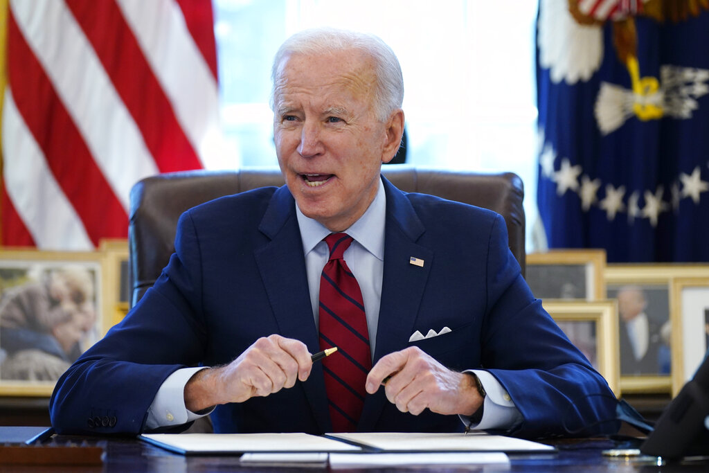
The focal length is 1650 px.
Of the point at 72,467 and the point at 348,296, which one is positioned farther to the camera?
the point at 348,296

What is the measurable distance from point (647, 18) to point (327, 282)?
10.00 ft

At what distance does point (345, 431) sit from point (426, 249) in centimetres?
51

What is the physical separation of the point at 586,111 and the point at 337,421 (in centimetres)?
318

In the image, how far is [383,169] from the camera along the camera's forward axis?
14.5 feet

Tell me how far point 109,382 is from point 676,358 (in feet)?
11.1

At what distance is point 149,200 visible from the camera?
413 cm

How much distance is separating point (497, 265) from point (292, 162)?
0.54m

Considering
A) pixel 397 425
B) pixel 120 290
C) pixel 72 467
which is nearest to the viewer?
pixel 72 467

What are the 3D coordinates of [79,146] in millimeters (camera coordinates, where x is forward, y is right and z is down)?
(6582, -1098, -359)

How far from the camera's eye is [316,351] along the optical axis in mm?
3439

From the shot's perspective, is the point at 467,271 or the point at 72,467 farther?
the point at 467,271

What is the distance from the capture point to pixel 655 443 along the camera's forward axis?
7.68 ft

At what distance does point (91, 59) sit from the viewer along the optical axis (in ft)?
21.7

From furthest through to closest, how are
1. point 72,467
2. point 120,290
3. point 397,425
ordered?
point 120,290 → point 397,425 → point 72,467

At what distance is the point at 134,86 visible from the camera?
6641mm

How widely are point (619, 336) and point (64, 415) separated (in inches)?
136

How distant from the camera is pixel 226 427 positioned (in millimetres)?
3715

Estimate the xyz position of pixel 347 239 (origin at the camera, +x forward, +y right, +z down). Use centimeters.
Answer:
(375, -2, 1)

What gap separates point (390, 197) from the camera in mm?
3990

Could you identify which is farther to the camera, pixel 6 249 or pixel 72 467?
pixel 6 249

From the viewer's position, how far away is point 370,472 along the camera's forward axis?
209cm

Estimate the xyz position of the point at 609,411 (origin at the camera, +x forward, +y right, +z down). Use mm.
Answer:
(3152, 487, 335)
